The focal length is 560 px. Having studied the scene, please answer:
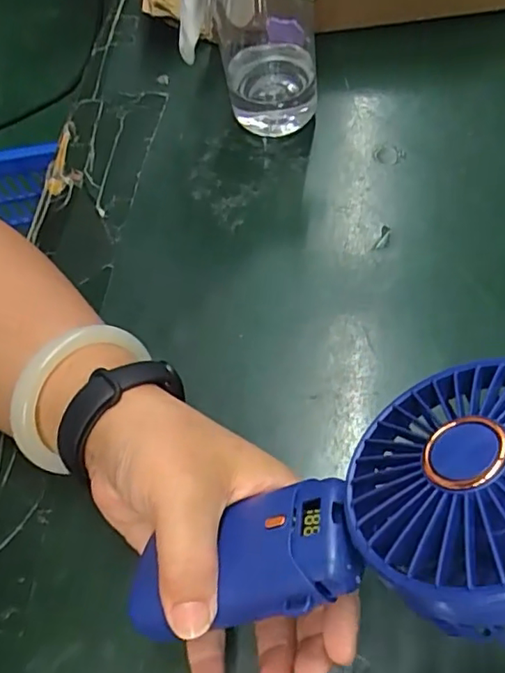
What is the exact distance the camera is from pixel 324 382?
12.89 inches

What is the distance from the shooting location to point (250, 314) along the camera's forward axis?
0.356 metres

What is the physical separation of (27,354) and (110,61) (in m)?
0.291

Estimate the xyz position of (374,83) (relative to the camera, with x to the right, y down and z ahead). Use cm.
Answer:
(9.6, -19.9, 42.6)

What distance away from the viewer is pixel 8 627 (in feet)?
0.975

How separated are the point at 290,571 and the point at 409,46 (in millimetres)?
417

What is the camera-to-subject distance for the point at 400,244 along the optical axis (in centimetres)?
36.0

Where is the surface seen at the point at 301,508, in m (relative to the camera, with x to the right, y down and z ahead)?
(0.019, 0.064, 0.209)

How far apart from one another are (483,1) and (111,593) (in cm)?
49.2

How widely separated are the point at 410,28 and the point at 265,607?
0.447 m

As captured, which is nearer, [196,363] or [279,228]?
[196,363]

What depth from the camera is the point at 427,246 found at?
1.168 ft

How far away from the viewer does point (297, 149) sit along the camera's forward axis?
40.2 cm

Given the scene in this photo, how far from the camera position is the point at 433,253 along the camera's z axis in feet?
1.158

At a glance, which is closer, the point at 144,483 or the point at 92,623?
the point at 144,483

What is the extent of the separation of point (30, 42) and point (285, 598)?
1.463 metres

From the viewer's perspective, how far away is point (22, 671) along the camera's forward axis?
0.945 feet

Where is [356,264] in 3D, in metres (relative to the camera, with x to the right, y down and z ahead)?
(0.068, -0.047, 0.359)

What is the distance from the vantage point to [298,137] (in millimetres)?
406

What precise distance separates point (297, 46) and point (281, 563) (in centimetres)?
34.7

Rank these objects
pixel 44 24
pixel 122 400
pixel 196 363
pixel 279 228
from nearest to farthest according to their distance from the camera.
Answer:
pixel 122 400
pixel 196 363
pixel 279 228
pixel 44 24

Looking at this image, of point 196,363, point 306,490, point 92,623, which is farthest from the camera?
point 196,363

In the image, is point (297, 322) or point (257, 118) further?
point (257, 118)
